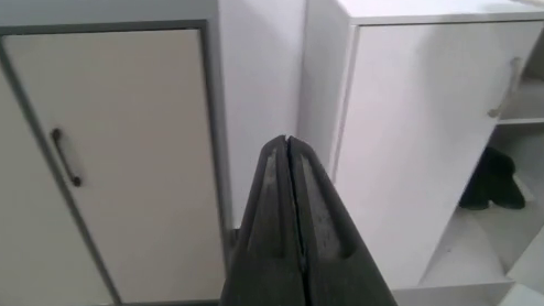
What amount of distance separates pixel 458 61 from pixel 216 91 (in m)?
0.32

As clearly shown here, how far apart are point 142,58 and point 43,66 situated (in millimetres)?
123

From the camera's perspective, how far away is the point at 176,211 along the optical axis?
598 mm

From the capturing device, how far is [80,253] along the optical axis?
639mm

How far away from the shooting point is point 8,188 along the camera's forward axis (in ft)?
1.76

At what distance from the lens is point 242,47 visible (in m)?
0.70

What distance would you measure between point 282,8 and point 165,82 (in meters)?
0.31

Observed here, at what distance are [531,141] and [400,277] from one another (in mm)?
387

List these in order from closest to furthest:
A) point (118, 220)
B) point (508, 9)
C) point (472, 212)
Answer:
point (508, 9)
point (118, 220)
point (472, 212)

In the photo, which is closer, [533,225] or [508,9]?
[508,9]

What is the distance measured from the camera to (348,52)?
0.45m

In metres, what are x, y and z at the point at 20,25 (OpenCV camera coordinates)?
(-0.294, -0.149, 0.409)

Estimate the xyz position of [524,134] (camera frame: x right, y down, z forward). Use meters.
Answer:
(0.527, -0.037, 0.766)

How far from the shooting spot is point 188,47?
1.447 ft

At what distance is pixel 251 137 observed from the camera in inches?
32.51

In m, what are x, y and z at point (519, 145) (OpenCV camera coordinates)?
(0.527, -0.015, 0.783)

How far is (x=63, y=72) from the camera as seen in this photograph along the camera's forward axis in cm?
44.2

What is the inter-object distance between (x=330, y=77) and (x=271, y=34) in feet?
0.72

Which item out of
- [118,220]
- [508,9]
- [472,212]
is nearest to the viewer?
[508,9]

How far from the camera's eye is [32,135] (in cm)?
48.9

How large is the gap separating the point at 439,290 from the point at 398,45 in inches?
27.11

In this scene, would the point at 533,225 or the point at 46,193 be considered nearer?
the point at 46,193
